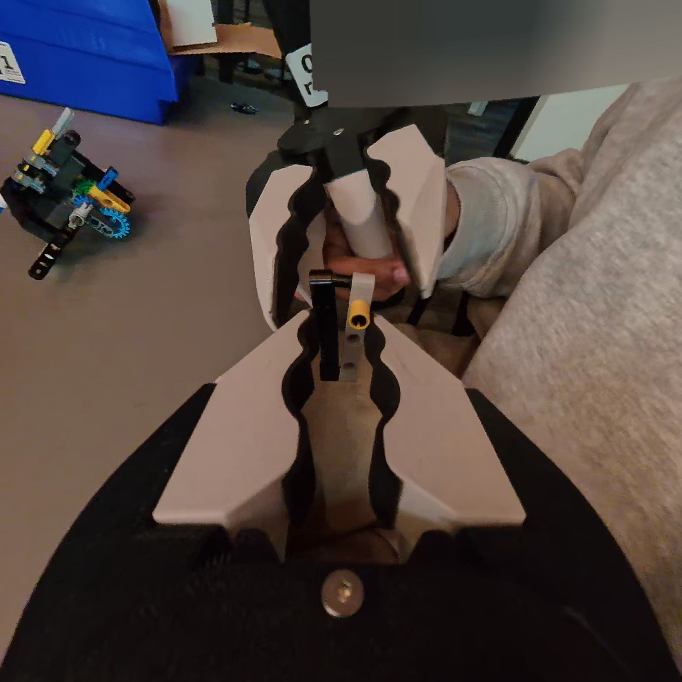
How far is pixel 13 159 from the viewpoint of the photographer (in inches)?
11.37

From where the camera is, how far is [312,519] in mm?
169

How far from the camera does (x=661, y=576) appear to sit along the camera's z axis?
12.3 cm

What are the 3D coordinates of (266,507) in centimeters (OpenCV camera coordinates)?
(-1.4, 3.1, 6.6)

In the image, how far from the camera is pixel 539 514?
63 mm

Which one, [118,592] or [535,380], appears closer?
[118,592]

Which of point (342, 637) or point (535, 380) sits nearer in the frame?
point (342, 637)

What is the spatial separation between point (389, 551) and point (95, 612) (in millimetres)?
147

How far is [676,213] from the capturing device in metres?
0.170

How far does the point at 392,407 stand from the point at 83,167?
24.2 cm

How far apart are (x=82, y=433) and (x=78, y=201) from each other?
0.153m

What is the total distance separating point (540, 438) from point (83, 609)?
0.186m

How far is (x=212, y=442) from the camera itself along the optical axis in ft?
0.255

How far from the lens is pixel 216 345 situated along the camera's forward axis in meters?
0.218

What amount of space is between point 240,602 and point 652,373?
191mm

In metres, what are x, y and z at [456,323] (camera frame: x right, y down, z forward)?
(0.115, -0.016, 0.351)

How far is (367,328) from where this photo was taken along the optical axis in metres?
0.129

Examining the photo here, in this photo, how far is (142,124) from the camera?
375 millimetres

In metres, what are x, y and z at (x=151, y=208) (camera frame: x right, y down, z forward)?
(-0.149, -0.104, 0.289)

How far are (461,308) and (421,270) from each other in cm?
25.3
